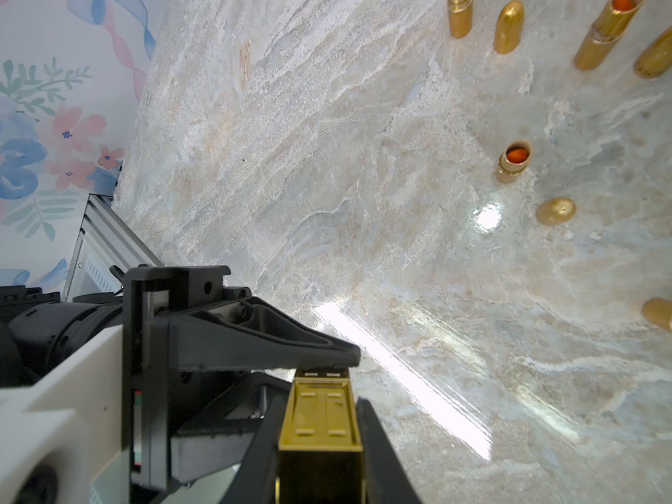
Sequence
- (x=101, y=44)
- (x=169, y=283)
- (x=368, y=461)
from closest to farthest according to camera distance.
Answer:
(x=368, y=461), (x=169, y=283), (x=101, y=44)

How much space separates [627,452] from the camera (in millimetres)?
220

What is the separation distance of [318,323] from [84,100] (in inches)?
20.45

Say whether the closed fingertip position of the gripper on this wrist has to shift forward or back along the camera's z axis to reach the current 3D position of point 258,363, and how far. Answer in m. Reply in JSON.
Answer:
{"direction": "forward", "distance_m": 0.020}

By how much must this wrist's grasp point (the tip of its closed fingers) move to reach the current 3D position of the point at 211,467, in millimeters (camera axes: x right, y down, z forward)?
(-47, 31, 17)

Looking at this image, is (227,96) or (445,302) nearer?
(445,302)

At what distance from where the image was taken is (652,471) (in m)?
0.214

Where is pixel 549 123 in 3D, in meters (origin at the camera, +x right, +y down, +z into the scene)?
(0.172, -0.097, 0.236)

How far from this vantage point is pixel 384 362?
294 mm

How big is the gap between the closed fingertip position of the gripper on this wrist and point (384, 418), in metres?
0.235

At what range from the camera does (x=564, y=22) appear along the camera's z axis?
0.758 ft

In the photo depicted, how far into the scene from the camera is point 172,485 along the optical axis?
4.42 inches

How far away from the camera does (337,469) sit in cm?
6.7

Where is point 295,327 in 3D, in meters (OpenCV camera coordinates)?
(-0.022, 0.037, 0.146)

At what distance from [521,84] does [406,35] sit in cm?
11.5

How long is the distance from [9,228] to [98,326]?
0.547m

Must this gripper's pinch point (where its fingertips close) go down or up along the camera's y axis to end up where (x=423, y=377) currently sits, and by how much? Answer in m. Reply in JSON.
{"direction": "down", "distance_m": 0.064}

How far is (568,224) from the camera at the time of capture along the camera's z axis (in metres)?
0.232

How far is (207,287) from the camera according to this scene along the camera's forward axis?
0.506ft

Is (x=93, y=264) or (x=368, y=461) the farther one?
(x=93, y=264)

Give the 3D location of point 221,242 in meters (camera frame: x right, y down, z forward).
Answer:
(-0.161, -0.012, 0.387)

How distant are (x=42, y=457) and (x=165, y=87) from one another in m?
0.504

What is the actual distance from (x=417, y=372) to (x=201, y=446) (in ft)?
0.717

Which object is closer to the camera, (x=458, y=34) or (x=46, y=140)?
(x=458, y=34)

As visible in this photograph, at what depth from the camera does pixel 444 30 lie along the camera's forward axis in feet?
0.873

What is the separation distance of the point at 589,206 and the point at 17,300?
0.404 meters

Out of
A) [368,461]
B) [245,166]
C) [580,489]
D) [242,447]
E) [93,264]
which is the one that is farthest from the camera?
[93,264]
